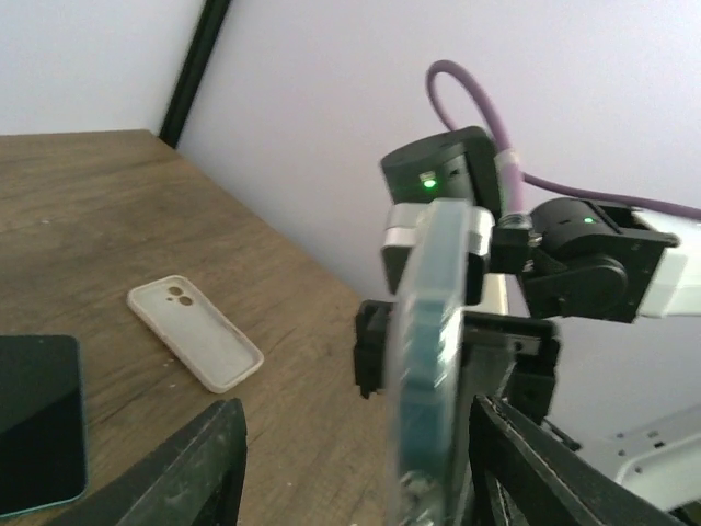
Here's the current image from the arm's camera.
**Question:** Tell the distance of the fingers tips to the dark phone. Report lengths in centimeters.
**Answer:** About 33.9 centimeters

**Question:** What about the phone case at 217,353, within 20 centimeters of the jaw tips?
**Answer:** No

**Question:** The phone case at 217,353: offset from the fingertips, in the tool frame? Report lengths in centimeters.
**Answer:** Left: 14.9 centimeters, then down: 20.8 centimeters, then forward: 30.8 centimeters

